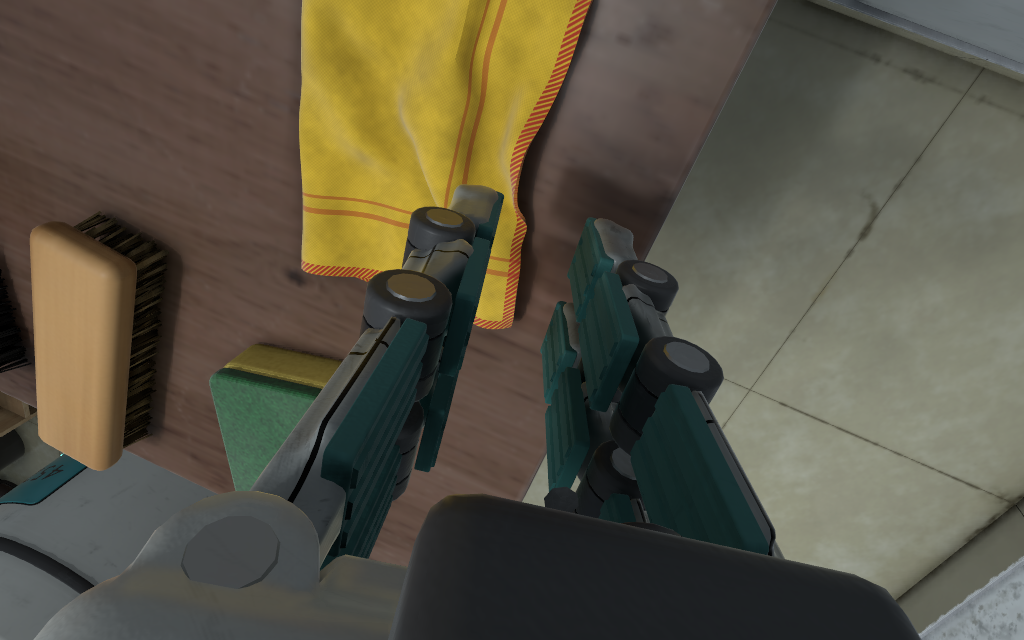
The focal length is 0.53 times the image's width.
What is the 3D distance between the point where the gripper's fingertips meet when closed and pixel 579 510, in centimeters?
5.5

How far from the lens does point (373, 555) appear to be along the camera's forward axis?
13.61 inches

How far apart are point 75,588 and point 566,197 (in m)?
0.60

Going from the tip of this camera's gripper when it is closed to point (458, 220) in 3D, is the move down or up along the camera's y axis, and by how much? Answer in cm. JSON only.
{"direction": "up", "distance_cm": 2.0}

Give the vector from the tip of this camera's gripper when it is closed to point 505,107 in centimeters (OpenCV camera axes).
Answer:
(-0.5, -7.3, 4.9)

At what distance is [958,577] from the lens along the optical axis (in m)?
1.15

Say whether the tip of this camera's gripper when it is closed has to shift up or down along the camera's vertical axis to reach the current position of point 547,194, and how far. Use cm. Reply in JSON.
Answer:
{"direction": "up", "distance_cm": 4.5}

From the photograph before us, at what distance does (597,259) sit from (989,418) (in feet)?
4.15

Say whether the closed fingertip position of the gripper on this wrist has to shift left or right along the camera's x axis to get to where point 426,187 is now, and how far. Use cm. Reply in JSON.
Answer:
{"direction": "left", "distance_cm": 3.7}

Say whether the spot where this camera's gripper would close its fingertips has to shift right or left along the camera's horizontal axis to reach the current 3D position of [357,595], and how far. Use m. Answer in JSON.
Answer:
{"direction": "left", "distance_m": 0.017}

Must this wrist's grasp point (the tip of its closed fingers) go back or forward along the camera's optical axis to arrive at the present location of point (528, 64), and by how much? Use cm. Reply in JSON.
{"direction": "forward", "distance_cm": 4.0}

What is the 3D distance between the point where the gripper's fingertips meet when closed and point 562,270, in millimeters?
79

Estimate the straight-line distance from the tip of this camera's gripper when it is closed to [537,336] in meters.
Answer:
0.09

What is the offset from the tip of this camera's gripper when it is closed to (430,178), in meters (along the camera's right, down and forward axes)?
(-0.033, -0.050, 0.056)

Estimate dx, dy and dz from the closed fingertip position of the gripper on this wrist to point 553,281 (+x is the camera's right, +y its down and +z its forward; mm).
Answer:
(14, -13, 78)

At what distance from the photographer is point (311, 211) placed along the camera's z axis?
0.751 feet

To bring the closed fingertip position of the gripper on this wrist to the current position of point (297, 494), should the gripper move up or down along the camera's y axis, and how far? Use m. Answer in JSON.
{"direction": "down", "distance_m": 0.022}

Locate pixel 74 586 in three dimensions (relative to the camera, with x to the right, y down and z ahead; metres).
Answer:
(-0.406, 0.248, 0.516)

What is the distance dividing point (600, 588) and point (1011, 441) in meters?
1.39

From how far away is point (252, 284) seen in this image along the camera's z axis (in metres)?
0.27
